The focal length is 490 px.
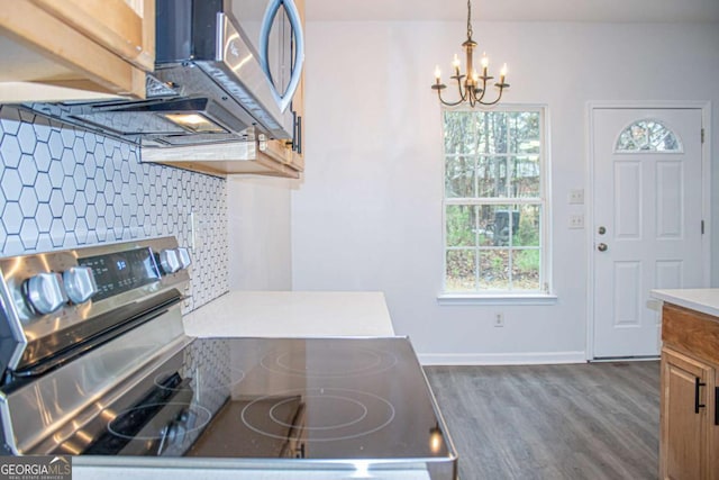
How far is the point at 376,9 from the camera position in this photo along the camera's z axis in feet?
11.5

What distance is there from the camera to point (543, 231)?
3859 mm

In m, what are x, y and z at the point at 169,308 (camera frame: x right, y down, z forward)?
(-0.45, 0.16, 1.17)

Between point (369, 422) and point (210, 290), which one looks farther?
point (210, 290)

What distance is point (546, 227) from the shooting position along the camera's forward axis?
3832 millimetres

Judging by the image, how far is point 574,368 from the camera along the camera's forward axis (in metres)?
3.68

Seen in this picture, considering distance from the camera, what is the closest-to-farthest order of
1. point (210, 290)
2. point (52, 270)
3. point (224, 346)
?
point (52, 270) → point (224, 346) → point (210, 290)

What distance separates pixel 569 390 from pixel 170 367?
2.87 metres

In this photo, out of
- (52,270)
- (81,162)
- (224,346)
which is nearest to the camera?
(52,270)

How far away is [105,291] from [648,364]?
3973 mm

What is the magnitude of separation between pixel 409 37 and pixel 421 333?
226 cm

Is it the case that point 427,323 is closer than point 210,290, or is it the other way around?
point 210,290

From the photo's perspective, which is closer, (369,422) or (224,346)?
(369,422)

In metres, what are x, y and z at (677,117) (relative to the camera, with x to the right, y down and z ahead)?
(2.47, -0.95, 3.81)

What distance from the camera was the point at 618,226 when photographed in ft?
12.5

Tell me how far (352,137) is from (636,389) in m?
2.62

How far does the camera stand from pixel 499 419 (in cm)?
274

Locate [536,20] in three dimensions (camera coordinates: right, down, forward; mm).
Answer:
(1326, -1641, 3686)

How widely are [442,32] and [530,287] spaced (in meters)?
2.09

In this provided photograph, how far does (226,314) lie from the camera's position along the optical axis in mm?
1653

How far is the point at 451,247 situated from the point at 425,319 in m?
0.60

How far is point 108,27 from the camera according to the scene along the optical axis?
1.67 feet

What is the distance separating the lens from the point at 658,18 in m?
3.67
